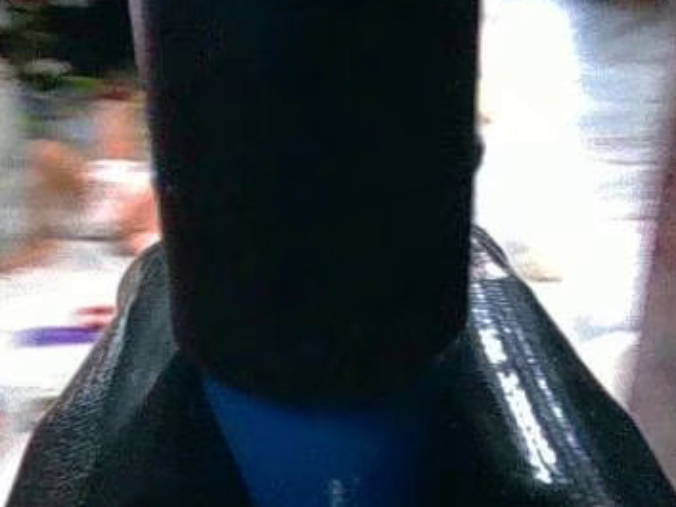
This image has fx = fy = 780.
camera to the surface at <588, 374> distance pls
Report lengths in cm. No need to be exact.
7 centimetres
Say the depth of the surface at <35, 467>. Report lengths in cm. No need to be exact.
6 centimetres
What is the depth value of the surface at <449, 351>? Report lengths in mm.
64 millimetres
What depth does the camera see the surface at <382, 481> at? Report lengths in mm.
65 millimetres
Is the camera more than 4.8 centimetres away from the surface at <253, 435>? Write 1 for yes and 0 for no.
1
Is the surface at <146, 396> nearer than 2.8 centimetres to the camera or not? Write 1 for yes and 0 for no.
0
